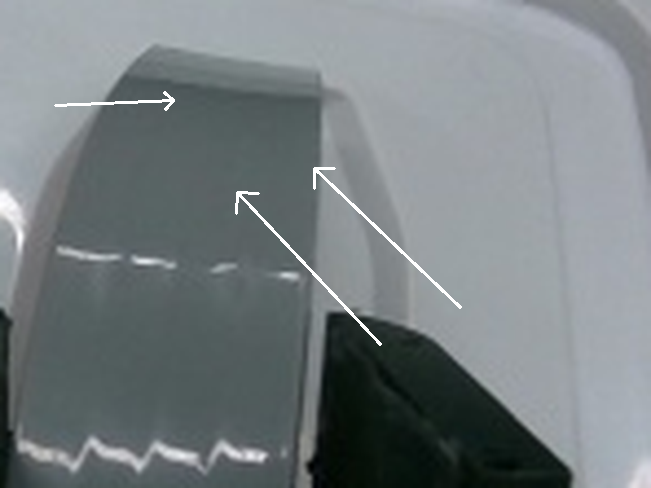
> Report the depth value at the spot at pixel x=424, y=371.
90 mm
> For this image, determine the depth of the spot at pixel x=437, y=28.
181 mm
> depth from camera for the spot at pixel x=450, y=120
171 mm
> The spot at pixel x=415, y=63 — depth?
176 mm
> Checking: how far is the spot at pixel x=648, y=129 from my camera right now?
179 mm
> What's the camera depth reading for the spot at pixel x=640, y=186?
174 mm
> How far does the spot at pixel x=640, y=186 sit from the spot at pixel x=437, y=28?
43 mm
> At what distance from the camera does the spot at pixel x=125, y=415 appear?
84 mm
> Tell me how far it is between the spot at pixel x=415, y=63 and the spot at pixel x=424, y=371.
95 mm
